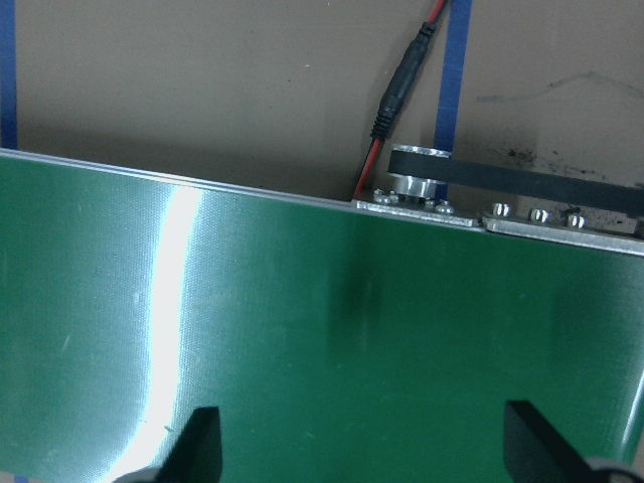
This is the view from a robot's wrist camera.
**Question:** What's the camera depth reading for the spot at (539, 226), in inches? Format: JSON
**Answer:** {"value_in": 6.8}

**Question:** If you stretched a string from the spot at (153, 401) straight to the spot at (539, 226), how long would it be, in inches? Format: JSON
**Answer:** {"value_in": 7.0}

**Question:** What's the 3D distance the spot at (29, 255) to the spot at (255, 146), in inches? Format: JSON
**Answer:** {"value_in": 4.6}

